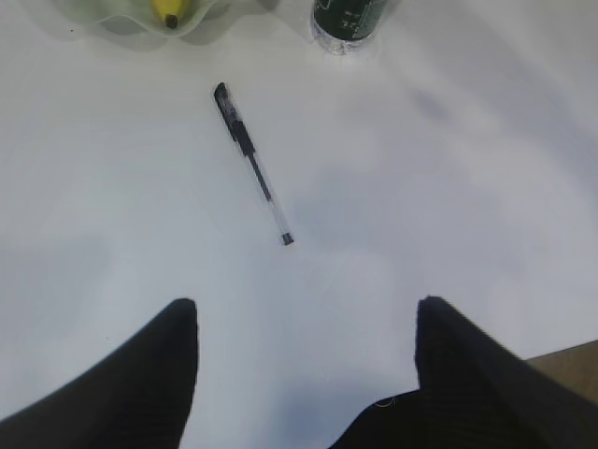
I want to know how far the bottle is from the camera. Report lengths in cm. Format: JSON
=> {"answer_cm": 38.1}
to reach the banana the gripper should move how much each direction in its frame
Report lengths in cm. Format: JSON Use signs: + is right and down and forward.
=> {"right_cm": -10.4, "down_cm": -8.5, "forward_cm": 29.1}
How far does the pen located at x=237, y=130 sit from the gripper fingertips in cm? Format: JSON
=> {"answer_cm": 29.0}
Is the bottle sitting left or right of the fingertips? Format: JSON
=> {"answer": "right"}
Determine, in the wrist camera frame, whether the TCP must shift up or down to point straight at the bottle. Format: JSON
=> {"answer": "up"}
